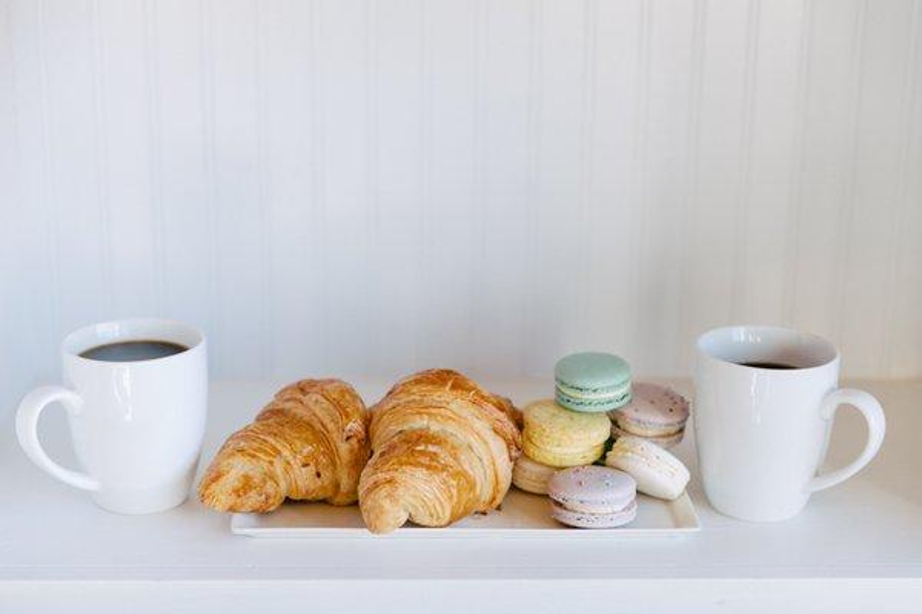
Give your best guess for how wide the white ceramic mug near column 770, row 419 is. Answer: About 109 millimetres
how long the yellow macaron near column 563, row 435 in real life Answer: About 47 millimetres
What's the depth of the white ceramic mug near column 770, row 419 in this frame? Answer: About 1121 millimetres
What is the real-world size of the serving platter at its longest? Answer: About 264 millimetres
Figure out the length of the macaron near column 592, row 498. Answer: About 49 millimetres
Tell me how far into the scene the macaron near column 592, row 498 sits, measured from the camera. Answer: About 1110 millimetres
